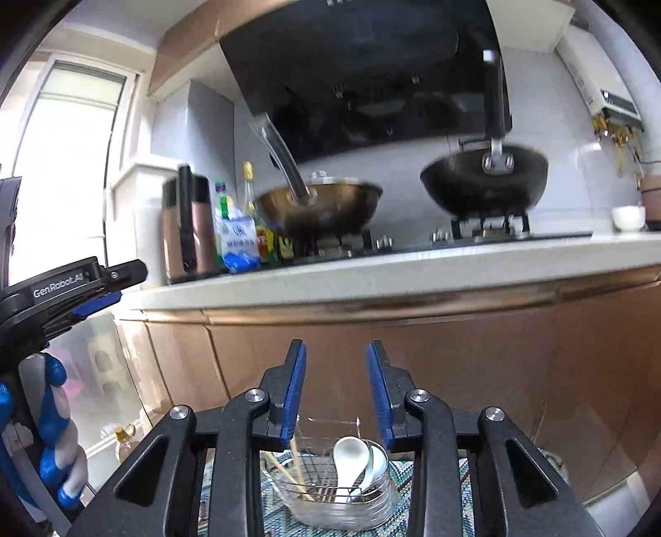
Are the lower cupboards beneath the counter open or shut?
The lower cupboards are shut.

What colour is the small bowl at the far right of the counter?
The small bowl is white.

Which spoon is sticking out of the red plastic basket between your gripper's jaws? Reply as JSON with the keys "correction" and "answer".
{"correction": "The basket is not red plastic; it is a silver-coloured wire basket.", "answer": "A white spoon is sticking out of it."}

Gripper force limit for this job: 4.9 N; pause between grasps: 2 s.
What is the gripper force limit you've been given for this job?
4.9 N

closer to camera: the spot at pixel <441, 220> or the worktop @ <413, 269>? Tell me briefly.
The worktop @ <413, 269> is in front.

